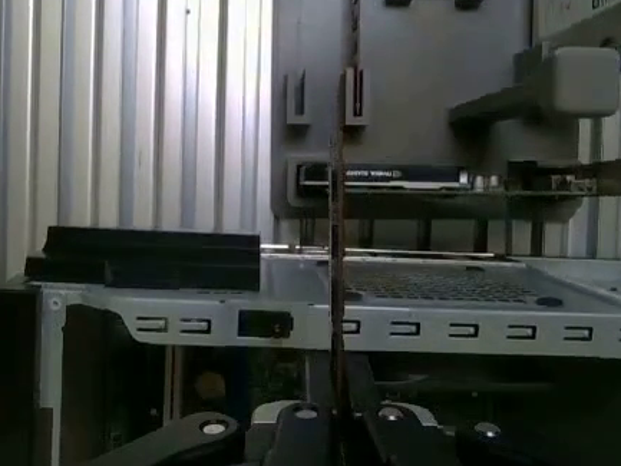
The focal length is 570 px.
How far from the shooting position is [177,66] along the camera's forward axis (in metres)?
0.356

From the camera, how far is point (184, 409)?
1.200 feet

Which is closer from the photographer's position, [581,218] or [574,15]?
[574,15]

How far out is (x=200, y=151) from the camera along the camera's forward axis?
36.2cm

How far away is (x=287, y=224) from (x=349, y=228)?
0.041 m

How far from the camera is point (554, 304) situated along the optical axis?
0.229m

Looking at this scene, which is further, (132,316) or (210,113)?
(210,113)

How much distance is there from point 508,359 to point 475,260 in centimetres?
12.3

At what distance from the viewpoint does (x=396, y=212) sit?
0.374m

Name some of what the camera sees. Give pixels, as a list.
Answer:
- ram (337, 250)

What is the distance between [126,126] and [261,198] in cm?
9.8

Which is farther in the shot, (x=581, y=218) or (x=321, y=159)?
(x=581, y=218)

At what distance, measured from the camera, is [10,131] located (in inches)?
13.81

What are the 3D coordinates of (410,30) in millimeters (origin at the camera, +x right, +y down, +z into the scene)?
(65, -131, 360)

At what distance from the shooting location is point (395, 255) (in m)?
0.353

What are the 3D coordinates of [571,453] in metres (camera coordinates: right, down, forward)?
(0.048, 0.040, 0.107)

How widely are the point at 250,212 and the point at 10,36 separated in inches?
7.45

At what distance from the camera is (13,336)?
0.200m
